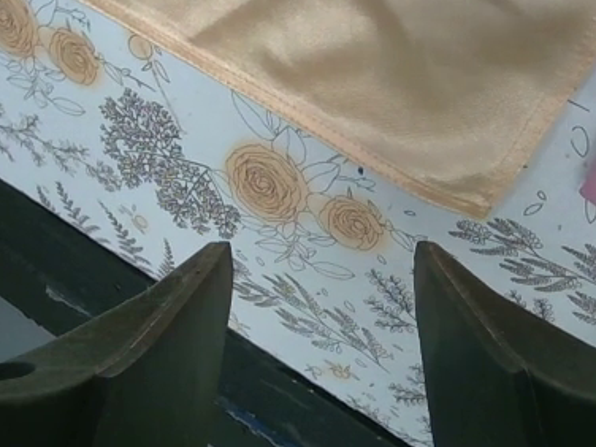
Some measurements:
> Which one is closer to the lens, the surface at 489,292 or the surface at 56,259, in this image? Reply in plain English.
The surface at 489,292 is closest.
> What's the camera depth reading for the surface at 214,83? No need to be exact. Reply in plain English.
The camera is 25 cm from the surface at 214,83.
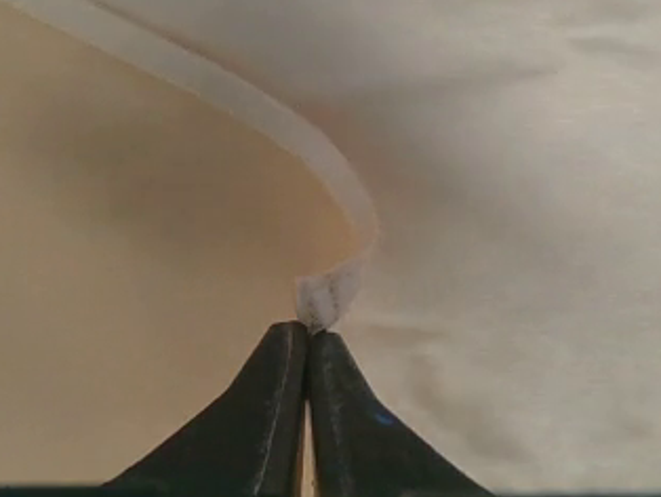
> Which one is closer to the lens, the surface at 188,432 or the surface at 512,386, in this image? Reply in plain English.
The surface at 188,432 is closest.
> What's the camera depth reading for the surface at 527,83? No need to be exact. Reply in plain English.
The camera is 16 cm from the surface at 527,83.
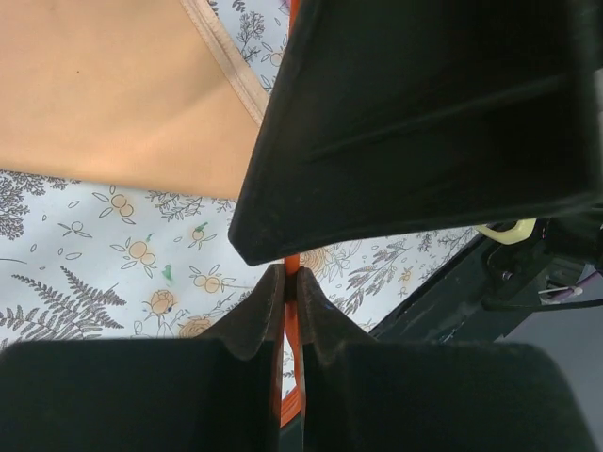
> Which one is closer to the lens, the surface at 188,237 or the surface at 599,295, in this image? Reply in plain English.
The surface at 188,237 is closest.
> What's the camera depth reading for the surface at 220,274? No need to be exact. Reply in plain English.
The camera is 29 cm from the surface at 220,274.
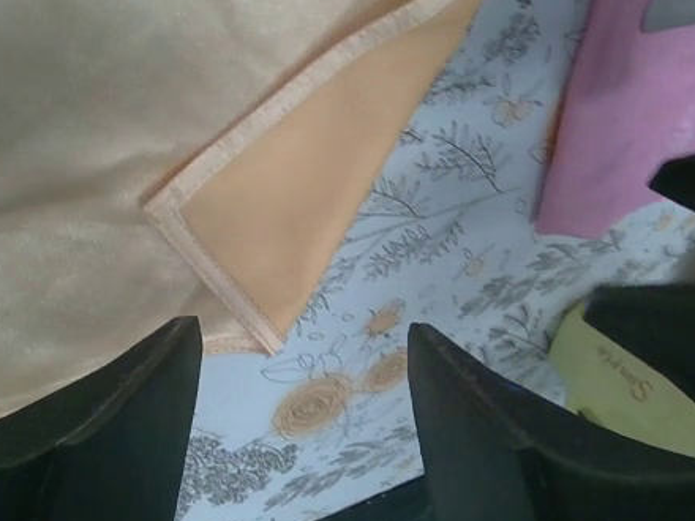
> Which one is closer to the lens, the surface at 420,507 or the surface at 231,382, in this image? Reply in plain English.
The surface at 231,382 is closest.
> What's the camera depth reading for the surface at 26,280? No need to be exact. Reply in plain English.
The camera is 18 cm from the surface at 26,280.
